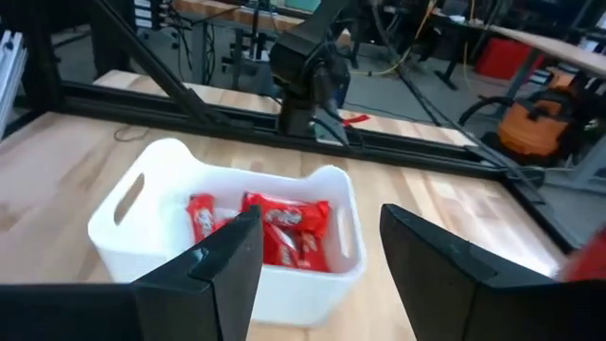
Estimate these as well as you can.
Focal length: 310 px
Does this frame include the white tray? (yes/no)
Yes
